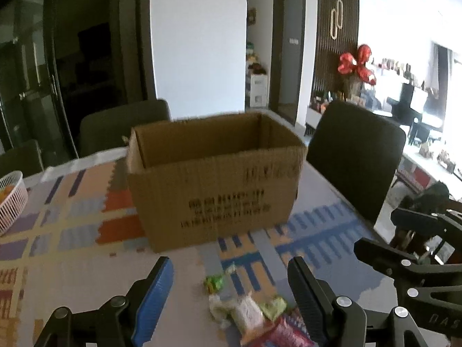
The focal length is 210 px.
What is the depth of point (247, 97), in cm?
344.0
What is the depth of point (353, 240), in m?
0.331
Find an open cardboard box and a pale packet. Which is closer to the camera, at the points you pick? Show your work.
Open cardboard box: pixel (213, 181), depth ~ 25.2 cm
Pale packet: pixel (249, 316), depth ~ 21.8 cm
Compare the depths: 21.8 < 25.2
Answer: pale packet
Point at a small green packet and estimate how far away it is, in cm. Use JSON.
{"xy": [214, 282], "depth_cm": 25.6}
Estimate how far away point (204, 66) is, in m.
1.140
